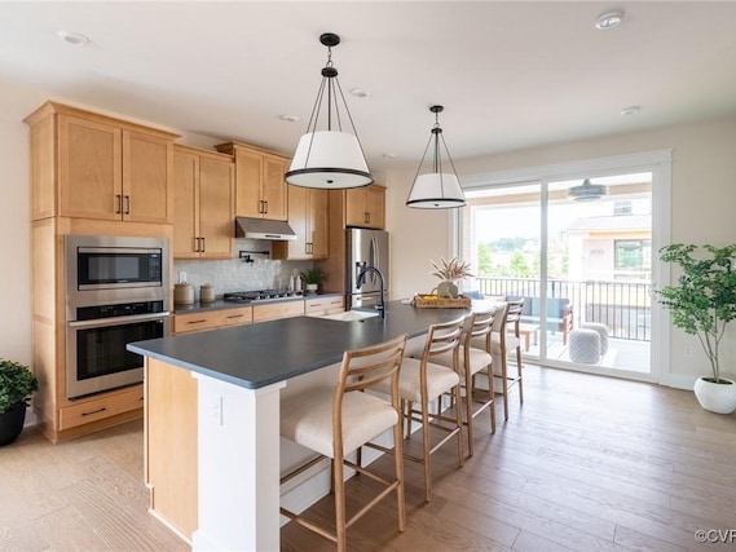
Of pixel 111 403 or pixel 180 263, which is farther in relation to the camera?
pixel 180 263

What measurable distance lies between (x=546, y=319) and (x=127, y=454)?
4531 millimetres

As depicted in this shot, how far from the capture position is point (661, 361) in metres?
4.42

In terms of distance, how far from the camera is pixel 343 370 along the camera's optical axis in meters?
1.69

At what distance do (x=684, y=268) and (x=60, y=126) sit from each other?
530 centimetres

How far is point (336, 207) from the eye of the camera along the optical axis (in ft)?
17.9

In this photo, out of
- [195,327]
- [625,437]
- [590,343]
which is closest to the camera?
[625,437]

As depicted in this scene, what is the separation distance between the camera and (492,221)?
558 cm

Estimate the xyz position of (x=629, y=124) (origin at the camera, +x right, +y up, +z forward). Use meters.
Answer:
(2.61, 1.51, 4.19)

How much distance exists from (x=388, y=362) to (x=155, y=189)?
267 centimetres

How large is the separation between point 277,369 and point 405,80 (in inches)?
95.5

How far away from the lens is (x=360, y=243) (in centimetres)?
552

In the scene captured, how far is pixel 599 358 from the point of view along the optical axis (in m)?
4.88

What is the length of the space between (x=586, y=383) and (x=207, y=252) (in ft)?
13.7

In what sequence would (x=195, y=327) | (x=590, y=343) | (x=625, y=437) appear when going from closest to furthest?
1. (x=625, y=437)
2. (x=195, y=327)
3. (x=590, y=343)

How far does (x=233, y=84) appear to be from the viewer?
3141 mm

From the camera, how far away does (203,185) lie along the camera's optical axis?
4.10 m

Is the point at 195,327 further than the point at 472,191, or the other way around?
the point at 472,191

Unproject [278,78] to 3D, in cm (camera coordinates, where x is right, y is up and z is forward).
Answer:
(-66, 145, 304)

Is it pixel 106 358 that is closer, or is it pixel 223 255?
pixel 106 358

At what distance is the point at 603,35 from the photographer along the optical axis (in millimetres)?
2482

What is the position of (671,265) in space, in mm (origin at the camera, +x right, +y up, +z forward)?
(3118, 106, 4309)

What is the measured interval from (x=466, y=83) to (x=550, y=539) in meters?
2.97
